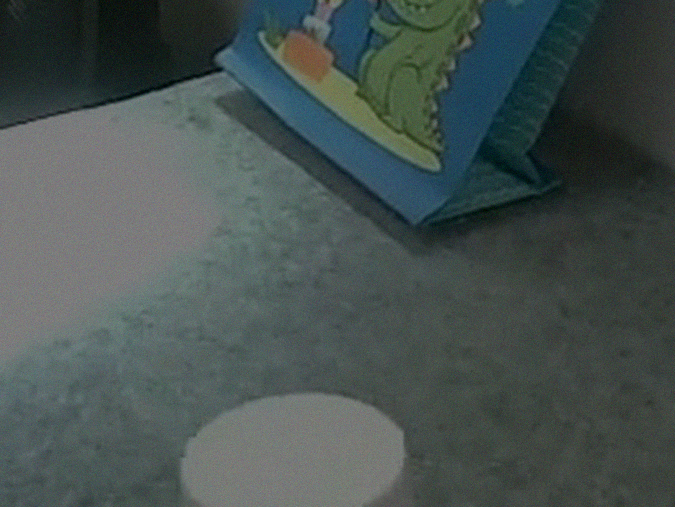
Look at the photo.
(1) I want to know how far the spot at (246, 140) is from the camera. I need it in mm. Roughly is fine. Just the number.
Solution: 603
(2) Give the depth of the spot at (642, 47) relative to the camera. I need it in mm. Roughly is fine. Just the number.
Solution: 570
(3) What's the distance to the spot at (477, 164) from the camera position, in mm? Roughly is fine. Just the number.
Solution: 531
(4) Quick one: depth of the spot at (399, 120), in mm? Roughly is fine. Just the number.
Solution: 543
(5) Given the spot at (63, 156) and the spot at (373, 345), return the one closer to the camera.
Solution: spot at (373, 345)
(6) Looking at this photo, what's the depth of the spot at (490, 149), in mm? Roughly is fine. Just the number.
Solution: 529
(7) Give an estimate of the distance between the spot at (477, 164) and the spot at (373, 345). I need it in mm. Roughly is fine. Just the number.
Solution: 113
